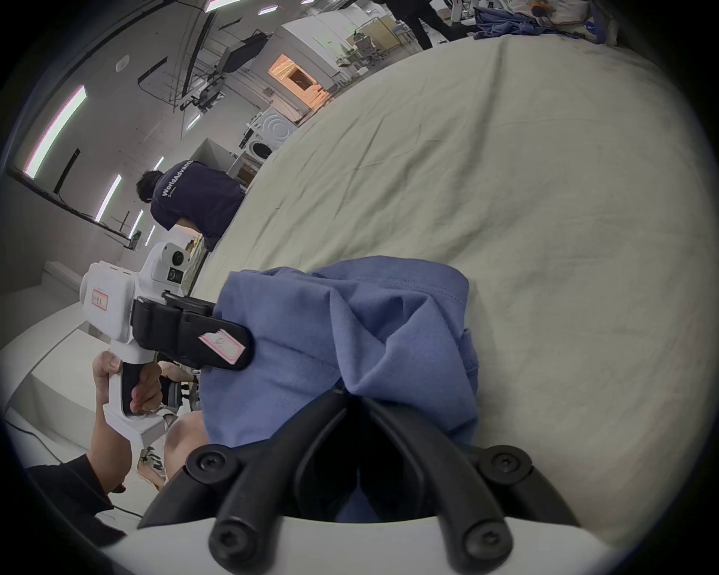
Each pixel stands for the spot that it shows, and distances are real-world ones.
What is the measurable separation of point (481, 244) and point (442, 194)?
0.169 ft

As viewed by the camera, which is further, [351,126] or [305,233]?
[351,126]

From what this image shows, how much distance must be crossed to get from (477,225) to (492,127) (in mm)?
109

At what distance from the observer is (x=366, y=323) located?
0.364 ft

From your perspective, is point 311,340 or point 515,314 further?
point 311,340

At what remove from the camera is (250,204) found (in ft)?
2.171

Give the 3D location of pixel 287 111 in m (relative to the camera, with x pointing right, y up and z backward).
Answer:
(-2.301, 5.636, -5.010)

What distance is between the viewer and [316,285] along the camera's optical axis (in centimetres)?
12.1

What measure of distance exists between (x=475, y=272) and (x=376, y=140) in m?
0.227

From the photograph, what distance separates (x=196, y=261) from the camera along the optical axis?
1.483 meters

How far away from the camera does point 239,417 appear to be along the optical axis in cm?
12.5

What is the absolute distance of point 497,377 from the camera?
0.245ft

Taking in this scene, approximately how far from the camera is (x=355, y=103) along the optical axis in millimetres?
429

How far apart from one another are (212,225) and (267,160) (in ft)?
1.931

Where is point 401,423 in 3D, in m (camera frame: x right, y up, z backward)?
(0.015, -0.048, -0.065)

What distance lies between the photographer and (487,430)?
6.7 centimetres

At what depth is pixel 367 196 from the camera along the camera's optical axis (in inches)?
7.45

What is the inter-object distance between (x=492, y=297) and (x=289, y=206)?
32.6 cm

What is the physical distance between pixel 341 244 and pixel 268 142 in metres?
3.163

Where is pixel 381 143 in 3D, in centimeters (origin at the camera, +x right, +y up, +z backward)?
(2.6, 17.7, -22.2)

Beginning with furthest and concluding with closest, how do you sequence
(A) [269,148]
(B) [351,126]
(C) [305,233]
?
(A) [269,148] > (B) [351,126] > (C) [305,233]

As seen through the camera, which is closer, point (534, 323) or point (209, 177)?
point (534, 323)

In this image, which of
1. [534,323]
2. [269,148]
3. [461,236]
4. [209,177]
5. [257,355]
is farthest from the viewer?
[269,148]
